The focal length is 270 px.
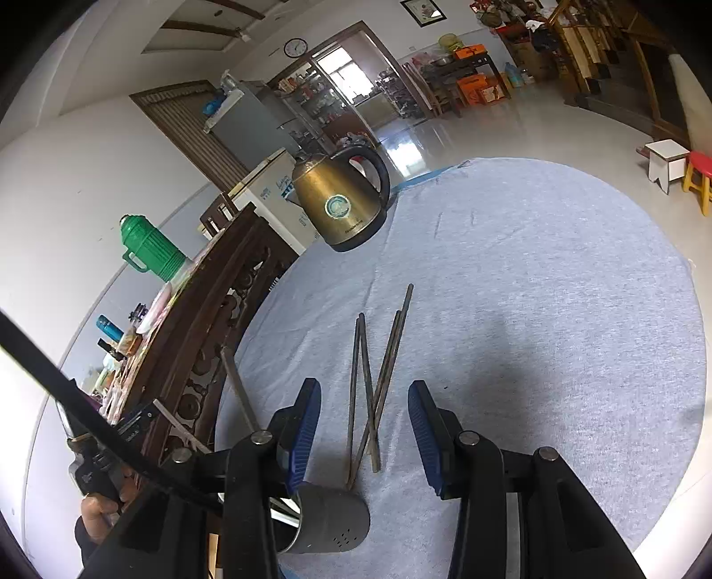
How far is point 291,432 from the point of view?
0.264 ft

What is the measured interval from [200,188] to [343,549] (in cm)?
251.4

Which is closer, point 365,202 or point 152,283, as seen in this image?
point 365,202

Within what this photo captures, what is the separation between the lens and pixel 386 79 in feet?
10.420

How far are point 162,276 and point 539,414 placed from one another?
1047 millimetres

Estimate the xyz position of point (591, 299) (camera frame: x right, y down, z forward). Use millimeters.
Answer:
(240, -15, 210)

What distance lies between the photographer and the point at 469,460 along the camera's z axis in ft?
0.215

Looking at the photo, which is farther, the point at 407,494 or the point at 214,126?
the point at 214,126

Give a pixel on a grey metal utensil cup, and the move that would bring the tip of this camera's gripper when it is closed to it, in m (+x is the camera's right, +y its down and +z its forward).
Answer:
(332, 521), offset (-0.025, 0.135, 0.048)

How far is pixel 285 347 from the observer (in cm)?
49.2

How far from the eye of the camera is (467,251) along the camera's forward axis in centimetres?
36.4

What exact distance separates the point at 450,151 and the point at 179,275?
7.755 ft

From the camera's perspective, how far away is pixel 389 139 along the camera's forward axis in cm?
349.8

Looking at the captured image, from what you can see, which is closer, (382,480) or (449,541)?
(449,541)

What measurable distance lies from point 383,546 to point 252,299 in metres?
0.724

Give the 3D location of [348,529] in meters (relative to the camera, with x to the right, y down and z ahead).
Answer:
(-0.011, 0.191, 0.187)

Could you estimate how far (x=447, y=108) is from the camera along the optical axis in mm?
2977

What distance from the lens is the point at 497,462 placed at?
6.1 cm
